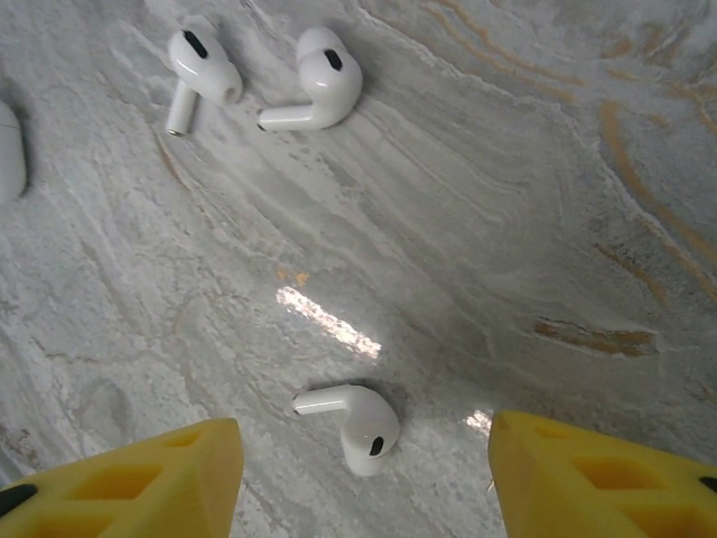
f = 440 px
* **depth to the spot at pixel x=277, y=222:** 131 mm
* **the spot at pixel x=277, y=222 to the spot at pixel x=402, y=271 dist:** 42 mm
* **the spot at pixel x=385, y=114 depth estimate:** 112 mm
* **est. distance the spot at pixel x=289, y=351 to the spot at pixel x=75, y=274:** 107 mm
